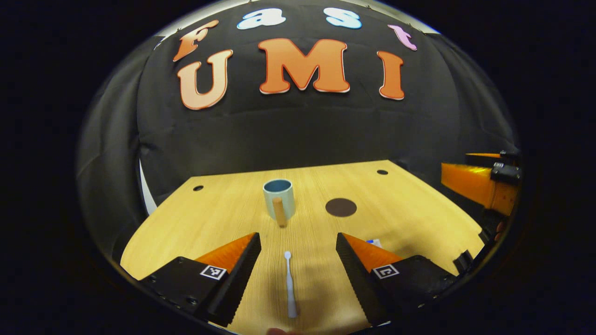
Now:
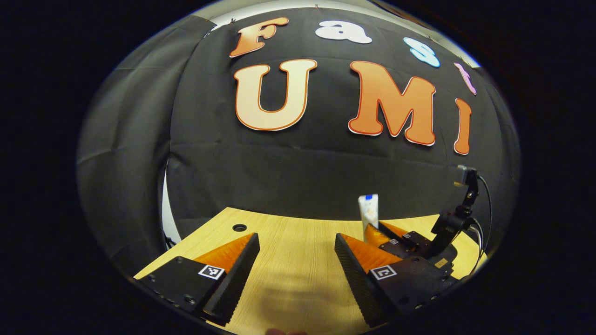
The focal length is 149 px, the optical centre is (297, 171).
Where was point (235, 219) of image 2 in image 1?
[196, 184]
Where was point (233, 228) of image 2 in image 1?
[194, 189]
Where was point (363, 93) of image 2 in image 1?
[269, 63]
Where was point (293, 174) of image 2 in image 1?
[228, 136]
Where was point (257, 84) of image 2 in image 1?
[193, 77]
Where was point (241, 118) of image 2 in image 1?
[186, 103]
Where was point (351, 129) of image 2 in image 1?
[263, 91]
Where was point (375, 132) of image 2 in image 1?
[283, 89]
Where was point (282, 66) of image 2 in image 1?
[208, 60]
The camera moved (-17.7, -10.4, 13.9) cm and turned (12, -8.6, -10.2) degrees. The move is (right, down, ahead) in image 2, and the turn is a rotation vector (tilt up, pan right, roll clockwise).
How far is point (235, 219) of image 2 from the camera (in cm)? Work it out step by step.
Match in image 1: (196, 184)
Lens distortion: too large to triangulate
Depth ≈ 54.9 cm
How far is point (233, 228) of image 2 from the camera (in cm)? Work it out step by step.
Match in image 1: (194, 189)
Lens distortion: too large to triangulate
Depth ≈ 49.2 cm
